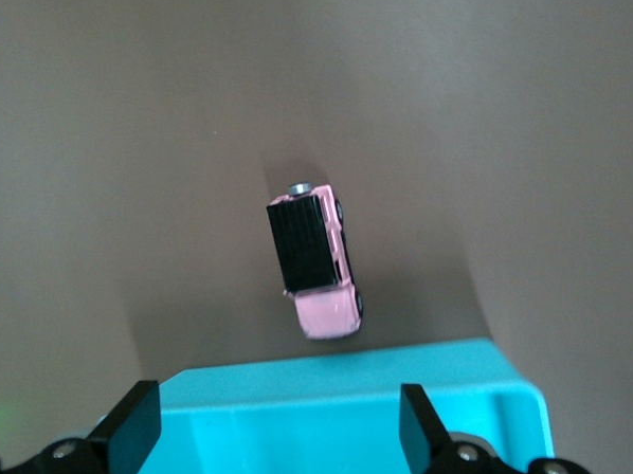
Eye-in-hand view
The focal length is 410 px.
Now find how far the jeep toy at (318, 265) is from the point at (297, 281). Answer in cm. Roughly is fine. Answer in JSON.
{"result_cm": 2}
What's the range from the camera to the jeep toy at (318, 265), in cm? Roughly is fine. Answer in JSON.
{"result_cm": 32}
Under 5 cm from the camera, the point at (412, 412)? Answer in JSON.
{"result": false}
Which of the point at (241, 20) or the point at (133, 423) is the shorter distance from the camera? Answer in JSON.
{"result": "point at (133, 423)"}
depth of the point at (297, 281)
Answer in cm. Roughly is fine. Answer in JSON.
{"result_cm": 32}
distance the point at (133, 423) and the point at (340, 272)
Answer in cm. Roughly is fine. Answer in JSON.
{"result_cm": 21}
camera to the point at (340, 272) distance pls
Answer in cm. Roughly is fine. Answer in JSON.
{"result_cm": 32}
How much distance separates the camera from the point at (613, 370), in cm? Roughly is fine. Answer in JSON.
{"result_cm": 32}
